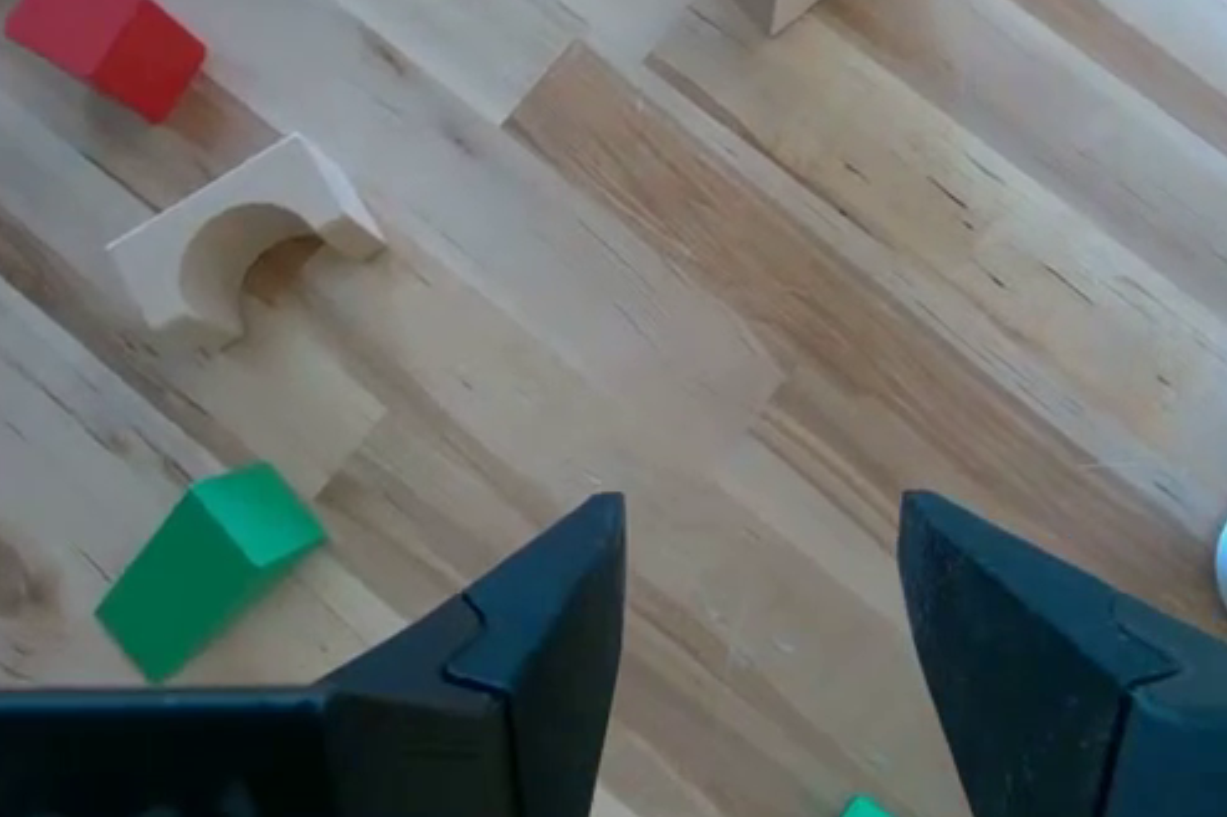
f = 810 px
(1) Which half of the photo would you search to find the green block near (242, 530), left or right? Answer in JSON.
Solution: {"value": "left"}
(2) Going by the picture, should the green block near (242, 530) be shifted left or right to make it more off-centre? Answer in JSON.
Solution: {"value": "left"}
